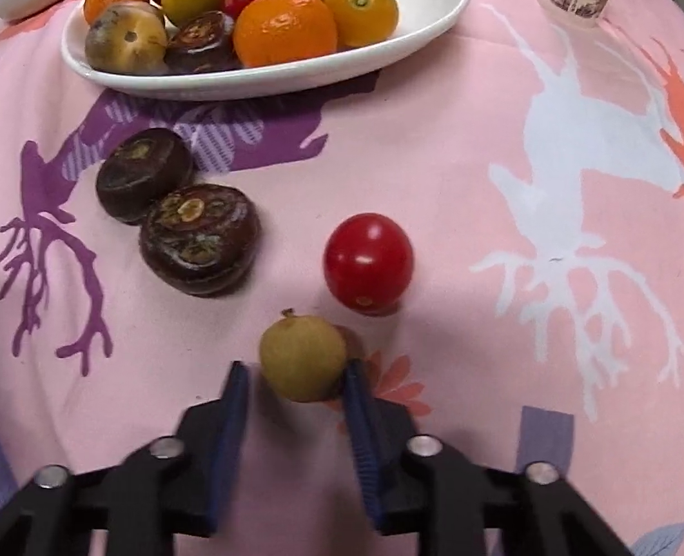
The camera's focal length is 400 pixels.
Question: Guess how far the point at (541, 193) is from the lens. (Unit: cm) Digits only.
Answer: 15.5

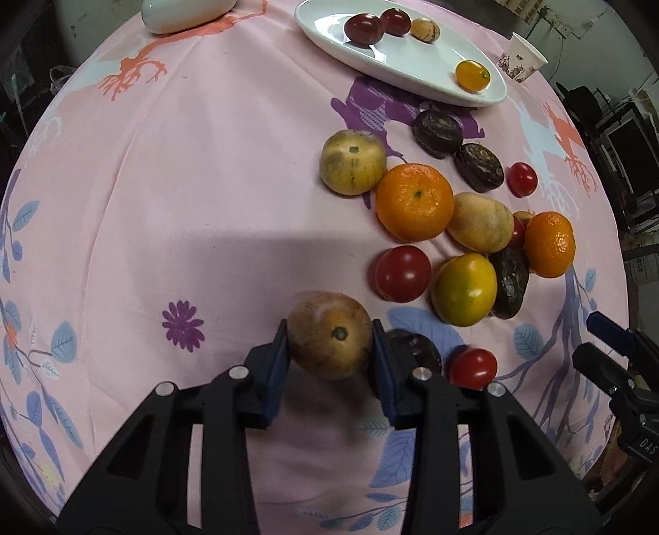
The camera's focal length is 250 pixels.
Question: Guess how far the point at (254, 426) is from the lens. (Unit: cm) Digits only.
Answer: 6.4

